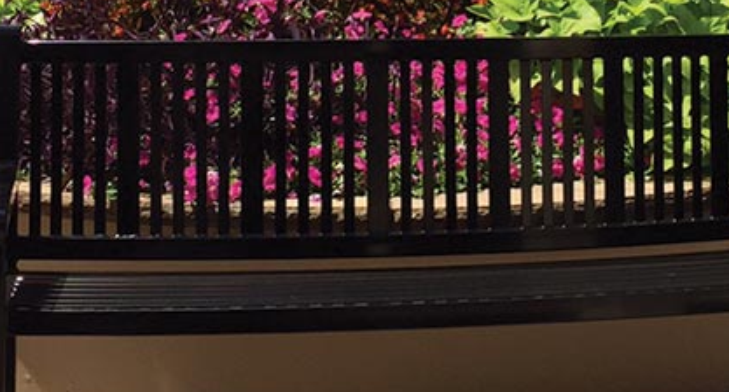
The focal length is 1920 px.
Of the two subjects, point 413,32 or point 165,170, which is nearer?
point 165,170

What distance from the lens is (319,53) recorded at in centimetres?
458

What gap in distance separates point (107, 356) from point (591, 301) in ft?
4.34

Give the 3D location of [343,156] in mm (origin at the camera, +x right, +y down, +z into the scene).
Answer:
(-51, -97, 4755)

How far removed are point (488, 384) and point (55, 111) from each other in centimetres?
127

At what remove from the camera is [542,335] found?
15.9 ft

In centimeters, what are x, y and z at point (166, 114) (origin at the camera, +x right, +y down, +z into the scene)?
(-54, -23, 536)

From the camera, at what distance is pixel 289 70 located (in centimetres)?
525

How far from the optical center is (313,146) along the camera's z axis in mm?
5385

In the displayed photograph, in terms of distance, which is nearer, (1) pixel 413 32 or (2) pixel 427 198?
(2) pixel 427 198

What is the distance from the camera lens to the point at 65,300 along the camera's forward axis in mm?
4319

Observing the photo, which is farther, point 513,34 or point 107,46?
point 513,34

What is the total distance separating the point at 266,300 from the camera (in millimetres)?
4317

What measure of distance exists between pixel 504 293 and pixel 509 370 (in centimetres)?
54

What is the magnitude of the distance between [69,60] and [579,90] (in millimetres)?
1526

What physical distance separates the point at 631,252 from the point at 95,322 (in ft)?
4.85

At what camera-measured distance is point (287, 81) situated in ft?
15.5

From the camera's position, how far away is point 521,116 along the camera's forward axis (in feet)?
15.6

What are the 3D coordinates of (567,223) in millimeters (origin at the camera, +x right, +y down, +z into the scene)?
(506, 68, 4784)

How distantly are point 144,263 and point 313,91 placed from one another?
0.94 m

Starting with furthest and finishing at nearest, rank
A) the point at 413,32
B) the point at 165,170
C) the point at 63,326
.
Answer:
the point at 413,32, the point at 165,170, the point at 63,326

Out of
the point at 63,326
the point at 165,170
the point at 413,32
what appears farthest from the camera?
the point at 413,32

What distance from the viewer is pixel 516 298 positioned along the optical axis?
4325mm
